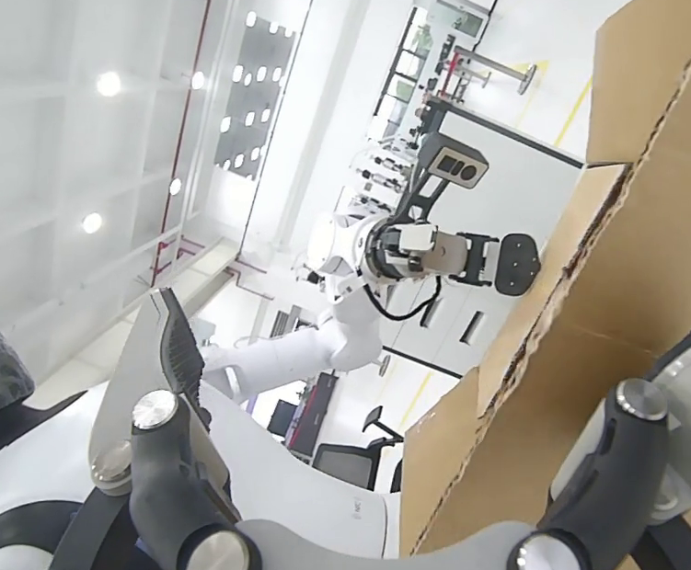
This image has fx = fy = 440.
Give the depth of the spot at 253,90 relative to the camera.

That's 6.15 meters.

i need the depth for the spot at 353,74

It's about 5.64 meters away.

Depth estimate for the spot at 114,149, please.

The spot at 114,149 sits about 5.37 meters away.

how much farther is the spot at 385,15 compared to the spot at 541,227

Depth difference is 4.16 meters.

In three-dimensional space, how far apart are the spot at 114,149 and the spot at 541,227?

Estimated: 5.50 meters.

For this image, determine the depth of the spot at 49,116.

4.49 meters from the camera.

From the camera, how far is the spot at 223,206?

Depth: 7.01 meters.

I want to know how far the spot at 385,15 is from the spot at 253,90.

Around 2.08 meters.

